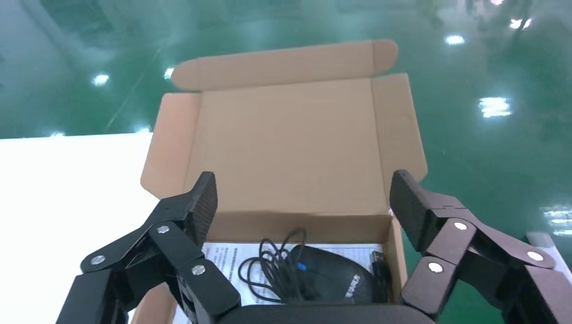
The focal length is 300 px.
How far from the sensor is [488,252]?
0.096 meters

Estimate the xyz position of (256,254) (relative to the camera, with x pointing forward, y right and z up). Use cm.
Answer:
(33.3, -3.5, -10.0)

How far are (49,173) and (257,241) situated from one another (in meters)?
0.386

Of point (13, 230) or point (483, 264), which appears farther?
point (13, 230)

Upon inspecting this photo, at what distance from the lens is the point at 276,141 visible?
34.6cm

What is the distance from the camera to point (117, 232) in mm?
388

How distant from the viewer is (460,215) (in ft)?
0.358

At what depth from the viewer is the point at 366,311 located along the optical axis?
0.067 meters

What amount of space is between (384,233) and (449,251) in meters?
0.222

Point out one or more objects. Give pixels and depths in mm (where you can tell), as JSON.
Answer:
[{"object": "coiled black cable", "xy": [270, 266]}, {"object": "black mouse", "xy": [330, 273]}, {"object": "white printed sheet", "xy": [226, 260], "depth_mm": 334}]

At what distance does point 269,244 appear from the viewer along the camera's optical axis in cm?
33.1

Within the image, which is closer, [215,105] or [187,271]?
[187,271]

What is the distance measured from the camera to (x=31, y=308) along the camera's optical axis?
34.5 centimetres

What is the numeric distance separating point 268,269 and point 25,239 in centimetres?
35.9

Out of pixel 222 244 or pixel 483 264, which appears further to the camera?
pixel 222 244

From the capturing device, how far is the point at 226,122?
1.237 ft

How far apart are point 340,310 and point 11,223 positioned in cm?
55.2

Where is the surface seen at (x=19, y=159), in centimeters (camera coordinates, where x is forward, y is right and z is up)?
(51.0, -46.9, 1.0)
